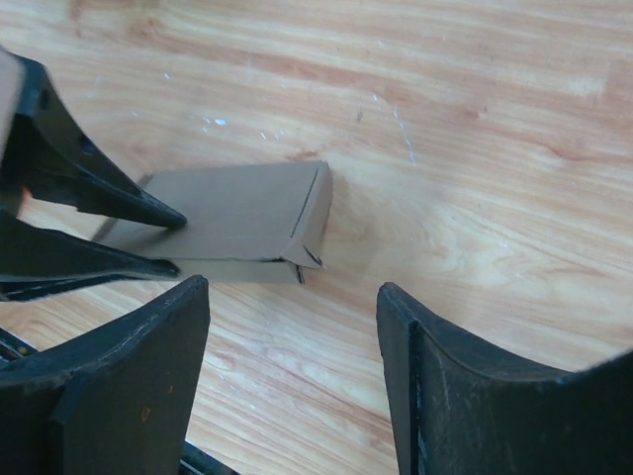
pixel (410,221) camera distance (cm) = 26.4
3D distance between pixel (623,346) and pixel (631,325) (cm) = 1.2
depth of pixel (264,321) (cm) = 27.5
